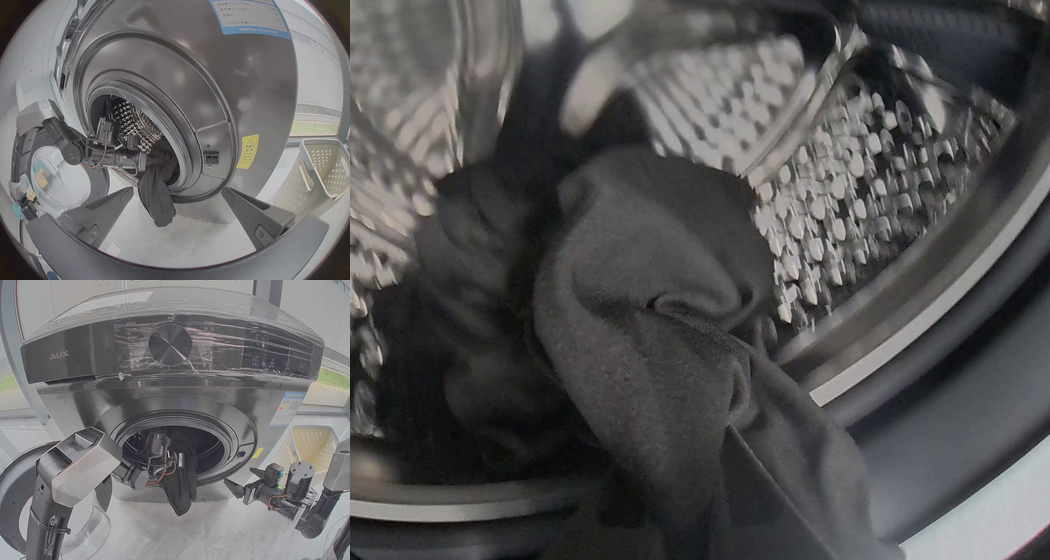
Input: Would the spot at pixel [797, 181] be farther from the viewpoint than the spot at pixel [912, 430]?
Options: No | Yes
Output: Yes
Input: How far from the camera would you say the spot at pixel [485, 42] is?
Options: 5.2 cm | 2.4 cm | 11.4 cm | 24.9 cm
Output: 11.4 cm
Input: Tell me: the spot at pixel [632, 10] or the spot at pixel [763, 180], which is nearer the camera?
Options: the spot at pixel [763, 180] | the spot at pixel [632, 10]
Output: the spot at pixel [632, 10]
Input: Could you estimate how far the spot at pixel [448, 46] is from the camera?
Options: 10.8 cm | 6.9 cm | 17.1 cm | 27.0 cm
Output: 10.8 cm
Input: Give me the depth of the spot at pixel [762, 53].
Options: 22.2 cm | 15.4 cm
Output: 22.2 cm
